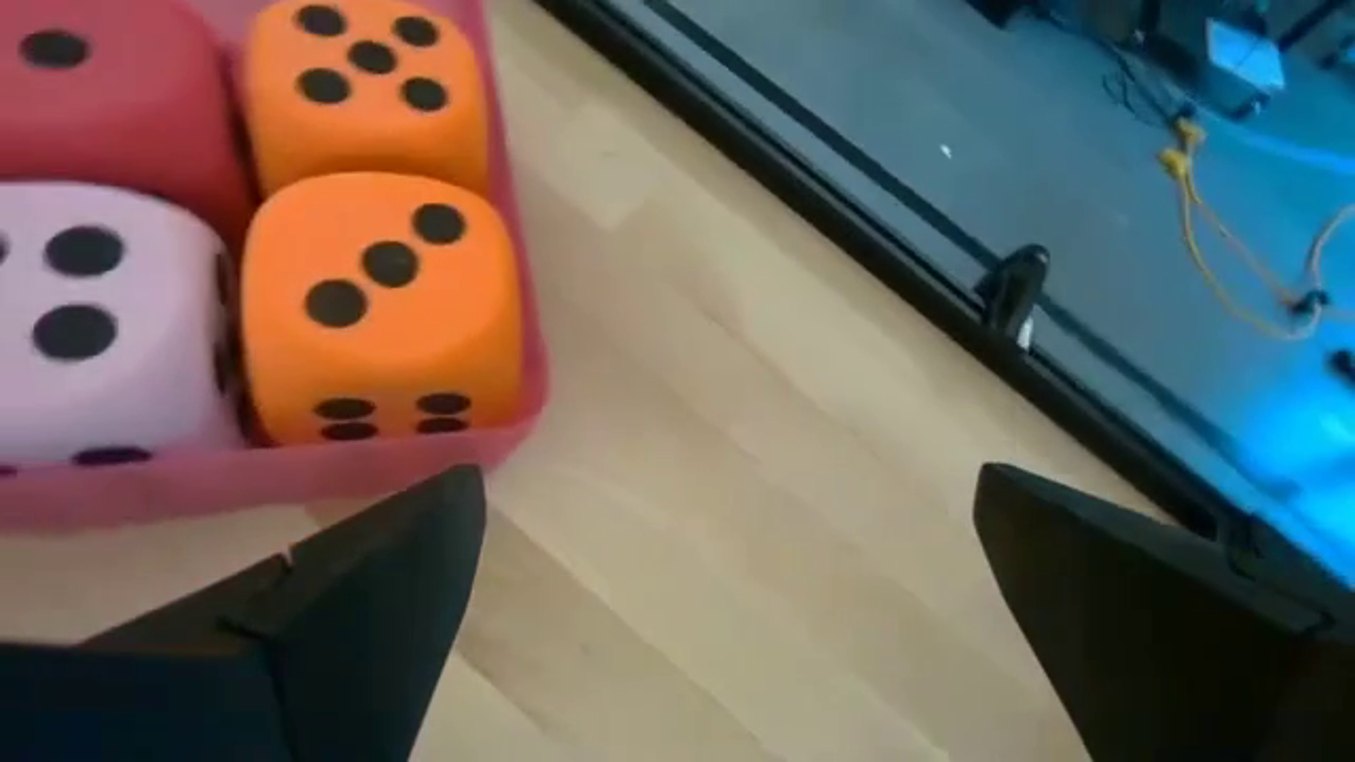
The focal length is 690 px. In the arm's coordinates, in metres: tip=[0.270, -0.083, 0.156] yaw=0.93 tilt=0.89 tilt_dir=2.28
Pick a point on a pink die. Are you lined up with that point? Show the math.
Pink die: at (115, 356)
Spot straight below the gripper: (576, 647)
Gap right in the image: about -0.139 m
Gap up in the image: about 0.054 m
Image right, in the arm's axes = (cos(yaw), sin(yaw)) = (cos(0.93), sin(0.93)) = (0.598, 0.802)
Image up, in the arm's axes = (-sin(yaw), cos(yaw)) = (-0.802, 0.598)
Move = gap right * image right + gap up * image up = -0.139 * (0.598, 0.802) + 0.054 * (-0.802, 0.598) = (-0.126, -0.079) m
New position = tip + move = (0.270, -0.083) + (-0.126, -0.079) = (0.144, -0.162) m
Distance to move = sqrt((-0.126)^2 + (-0.079)^2) = 0.149 m
Lined up (within 0.02 m)? 0.149 >= 0.02, so no
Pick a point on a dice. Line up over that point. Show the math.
Dice: at (377, 278)
Spot straight below the gripper: (576, 647)
Gap right in the image: about -0.081 m
Gap up in the image: about 0.090 m
Image right, in the arm's axes = (cos(yaw), sin(yaw)) = (cos(0.93), sin(0.93)) = (0.598, 0.802)
Image up, in the arm's axes = (-sin(yaw), cos(yaw)) = (-0.802, 0.598)
Move = gap right * image right + gap up * image up = -0.081 * (0.598, 0.802) + 0.090 * (-0.802, 0.598) = (-0.121, -0.011) m
New position = tip + move = (0.270, -0.083) + (-0.121, -0.011) = (0.149, -0.094) m
Distance to move = sqrt((-0.121)^2 + (-0.011)^2) = 0.121 m
Lined up already (within 0.02 m)? 0.121 >= 0.02, so no
